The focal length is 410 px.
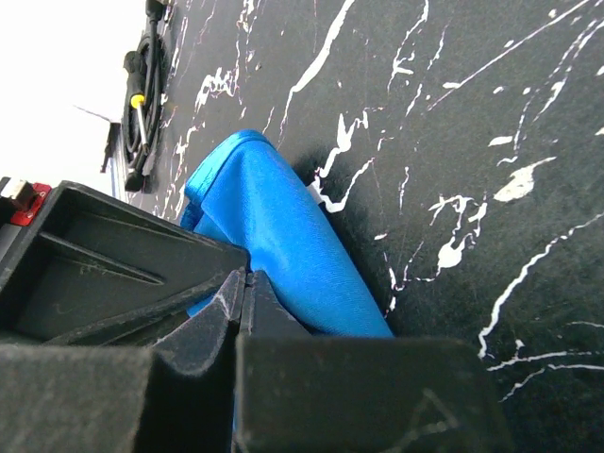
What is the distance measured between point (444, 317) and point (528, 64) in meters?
0.060

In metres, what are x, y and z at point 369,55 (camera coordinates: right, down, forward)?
(0.021, -0.055, 0.133)

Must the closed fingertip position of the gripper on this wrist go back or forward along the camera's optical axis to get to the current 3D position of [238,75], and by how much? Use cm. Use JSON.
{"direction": "forward", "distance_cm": 6.9}

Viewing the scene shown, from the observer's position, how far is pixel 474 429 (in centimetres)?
3.0

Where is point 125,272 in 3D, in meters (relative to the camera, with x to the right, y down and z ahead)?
(-0.065, 0.017, 0.145)

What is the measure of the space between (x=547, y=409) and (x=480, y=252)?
3.3cm

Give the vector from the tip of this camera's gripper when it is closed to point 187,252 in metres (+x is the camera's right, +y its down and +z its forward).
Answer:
(-0.024, -0.009, 0.008)

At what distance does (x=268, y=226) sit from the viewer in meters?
0.138

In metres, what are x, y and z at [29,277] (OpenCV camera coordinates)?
(-0.096, 0.018, 0.135)

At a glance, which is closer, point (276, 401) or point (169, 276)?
point (276, 401)

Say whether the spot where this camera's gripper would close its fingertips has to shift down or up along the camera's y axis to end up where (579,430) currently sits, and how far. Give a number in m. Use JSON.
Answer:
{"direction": "down", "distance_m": 0.018}

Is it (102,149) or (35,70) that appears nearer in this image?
(35,70)

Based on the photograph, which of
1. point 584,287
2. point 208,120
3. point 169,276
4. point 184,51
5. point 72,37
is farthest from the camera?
point 72,37

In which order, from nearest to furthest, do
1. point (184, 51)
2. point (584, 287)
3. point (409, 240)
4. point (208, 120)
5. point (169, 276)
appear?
point (584, 287) < point (409, 240) < point (169, 276) < point (208, 120) < point (184, 51)

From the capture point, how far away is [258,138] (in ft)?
0.498

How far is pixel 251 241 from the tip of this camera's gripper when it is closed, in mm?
14

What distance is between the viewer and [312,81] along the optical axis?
0.518 ft

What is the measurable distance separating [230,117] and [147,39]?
24.9cm

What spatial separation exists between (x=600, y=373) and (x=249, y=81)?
0.592 feet

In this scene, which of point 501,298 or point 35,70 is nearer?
point 501,298

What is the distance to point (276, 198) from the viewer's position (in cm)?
13.8

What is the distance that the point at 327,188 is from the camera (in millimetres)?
146

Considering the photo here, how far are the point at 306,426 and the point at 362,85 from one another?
123 millimetres

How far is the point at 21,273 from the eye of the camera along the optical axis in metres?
0.132

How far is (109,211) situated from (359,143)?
0.317 ft

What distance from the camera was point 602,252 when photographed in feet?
0.254

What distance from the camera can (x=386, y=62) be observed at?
12.6 cm
